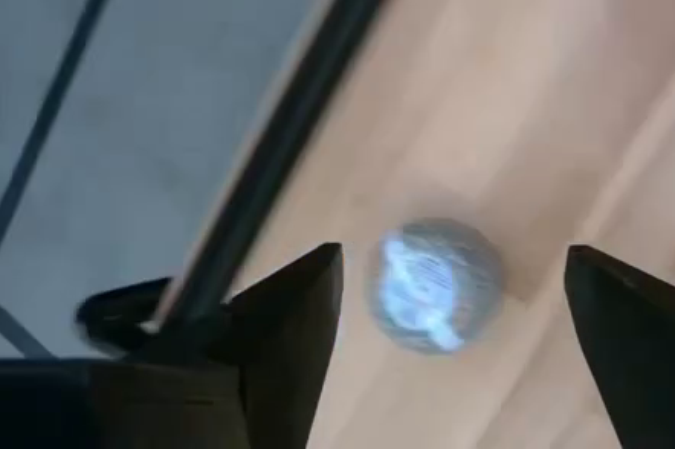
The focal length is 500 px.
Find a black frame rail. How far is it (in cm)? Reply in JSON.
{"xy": [298, 115], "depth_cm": 26.2}
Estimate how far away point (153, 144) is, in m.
1.327
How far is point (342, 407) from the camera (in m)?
0.266
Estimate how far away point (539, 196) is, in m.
0.238
